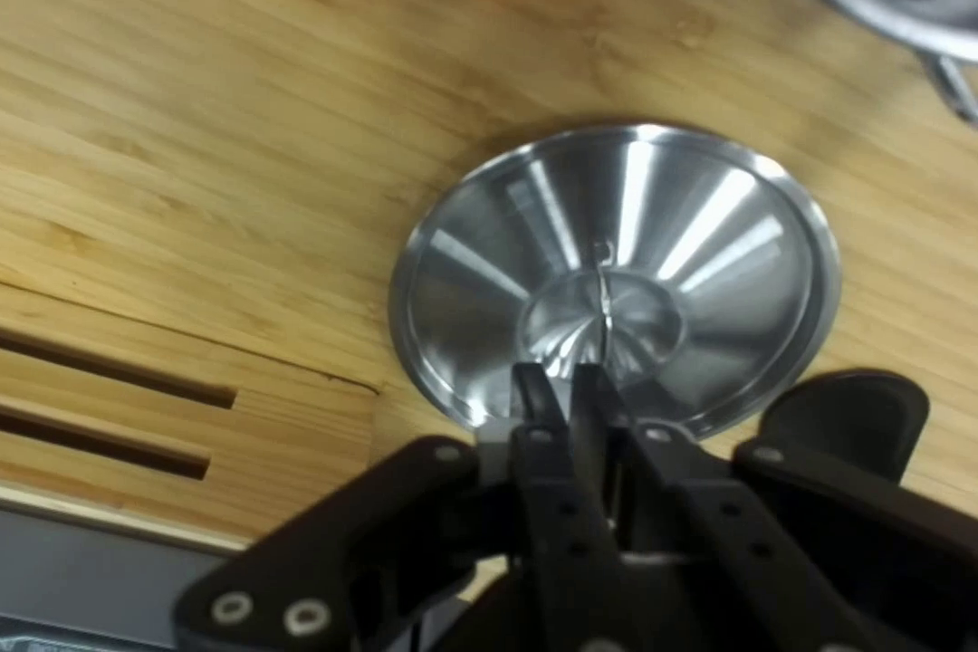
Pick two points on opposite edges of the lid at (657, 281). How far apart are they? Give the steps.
Real span ≈ 12.0 cm
Endpoints: (391, 284), (838, 280)
Apparent span = sqrt((838 - 391)^2 + (284 - 280)^2) = 447 px
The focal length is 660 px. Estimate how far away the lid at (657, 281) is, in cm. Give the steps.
Depth = focal length * real span / apparent span = 660 * 12.0 / 447 = 17.7 cm
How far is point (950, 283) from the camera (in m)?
0.178
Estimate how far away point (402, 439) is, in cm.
24.5
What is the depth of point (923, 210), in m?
0.164
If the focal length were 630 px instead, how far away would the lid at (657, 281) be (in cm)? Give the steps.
Depth = focal length * real span / apparent span = 630 * 12.0 / 447 = 16.9 cm
